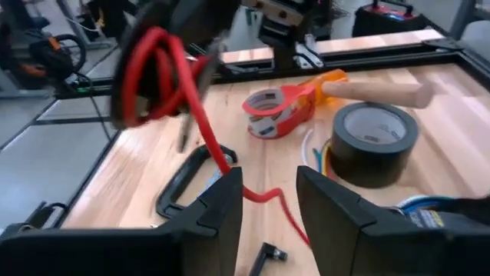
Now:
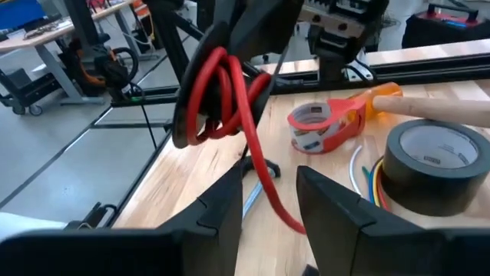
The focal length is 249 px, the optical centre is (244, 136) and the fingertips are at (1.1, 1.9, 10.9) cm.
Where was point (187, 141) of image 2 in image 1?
[125, 123]
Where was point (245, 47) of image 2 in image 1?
[187, 28]
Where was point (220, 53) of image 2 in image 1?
[158, 32]
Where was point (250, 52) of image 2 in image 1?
[194, 34]
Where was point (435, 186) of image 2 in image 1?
[374, 161]
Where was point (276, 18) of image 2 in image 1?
[219, 1]
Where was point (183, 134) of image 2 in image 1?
[120, 115]
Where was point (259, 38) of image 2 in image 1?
[202, 20]
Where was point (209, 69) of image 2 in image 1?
[145, 47]
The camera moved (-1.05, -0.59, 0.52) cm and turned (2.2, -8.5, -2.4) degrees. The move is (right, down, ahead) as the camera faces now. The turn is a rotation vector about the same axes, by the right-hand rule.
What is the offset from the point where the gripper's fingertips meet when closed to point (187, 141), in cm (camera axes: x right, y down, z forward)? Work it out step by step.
Same point in image 1: (125, 123)
Lens distortion: small
Corrected for the turn = (125, 123) rotated by (-2.2, 8.5, 2.4) degrees = (168, 129)
Disparity in x = 168 - 187 = -19 px
Pixels from centre = 168 - 244 = -76 px
Depth = (focal length · move right - pixels from centre · move ahead) / disparity = (249 · (-1.05) - (-76) · 0.52) / (-19) = (-261.45 - (-39.52)) / (-19) = -221.93 / (-19) = 11.7 cm
Right of the camera = (x - centre x) · depth / focal length = (187 - 244) · 11.7 / 249 = -2.7 cm
Down from the camera = (y - centre y) · depth / focal length = (141 - 136) · 11.7 / 249 = 0.2 cm
Offset = (right, down, depth) - fingertips = (-2.7, 0.2, 11.7) - (1.1, 1.9, 10.9) = (-3.8, -1.7, 0.8) cm
Is that point where the fingertips would close? maybe
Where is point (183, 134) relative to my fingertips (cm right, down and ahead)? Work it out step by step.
Same point in image 1: (120, 115)
Lens distortion: small
Corrected for the turn = (120, 115) rotated by (-2.2, 8.5, 2.4) degrees = (164, 121)
Disparity in x = 164 - 183 = -19 px
Pixels from centre = 164 - 244 = -80 px
Depth = (focal length · move right - pixels from centre · move ahead) / disparity = (249 · (-1.05) - (-80) · 0.52) / (-19) = (-261.45 - (-41.6)) / (-19) = -219.85 / (-19) = 11.6 cm
Right of the camera = (x - centre x) · depth / focal length = (183 - 244) · 11.6 / 249 = -2.8 cm
Down from the camera = (y - centre y) · depth / focal length = (134 - 136) · 11.6 / 249 = -0.1 cm
Offset = (right, down, depth) - fingertips = (-2.8, -0.1, 11.6) - (1.1, 1.9, 10.9) = (-3.9, -2.0, 0.7) cm
Is that point where the fingertips would close? maybe
